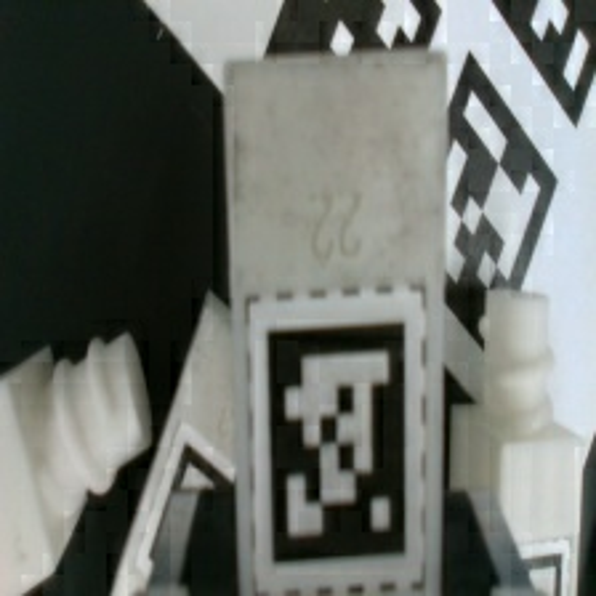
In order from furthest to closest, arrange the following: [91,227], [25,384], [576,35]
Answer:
[576,35], [91,227], [25,384]

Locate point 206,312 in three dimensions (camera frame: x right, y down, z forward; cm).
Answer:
(-2.6, 0.3, 11.2)

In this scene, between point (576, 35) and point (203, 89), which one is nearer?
point (203, 89)

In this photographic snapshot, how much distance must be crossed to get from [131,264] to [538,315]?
0.434ft

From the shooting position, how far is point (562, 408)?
170 mm

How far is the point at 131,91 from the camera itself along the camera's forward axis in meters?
0.132

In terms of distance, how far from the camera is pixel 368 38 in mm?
147

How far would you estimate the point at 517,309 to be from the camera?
13.8 centimetres

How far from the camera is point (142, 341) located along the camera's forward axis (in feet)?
0.448

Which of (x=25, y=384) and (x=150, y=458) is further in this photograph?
(x=150, y=458)

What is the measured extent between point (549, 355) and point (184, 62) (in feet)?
0.431

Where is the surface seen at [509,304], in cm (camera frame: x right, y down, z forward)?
(6.8, 0.2, 13.9)

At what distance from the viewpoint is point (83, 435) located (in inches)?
4.34

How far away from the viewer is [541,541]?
135 mm

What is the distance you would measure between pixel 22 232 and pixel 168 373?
49 millimetres

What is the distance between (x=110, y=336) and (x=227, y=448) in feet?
0.159

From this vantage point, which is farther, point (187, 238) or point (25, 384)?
point (187, 238)

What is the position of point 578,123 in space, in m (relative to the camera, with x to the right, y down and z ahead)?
(0.108, -0.037, 0.165)

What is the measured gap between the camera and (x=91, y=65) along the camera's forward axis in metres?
0.130

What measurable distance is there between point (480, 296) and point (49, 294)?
0.149 meters

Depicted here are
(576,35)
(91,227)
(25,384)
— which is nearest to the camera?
(25,384)

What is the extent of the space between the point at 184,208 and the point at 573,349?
0.154 metres

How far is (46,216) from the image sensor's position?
0.424 ft
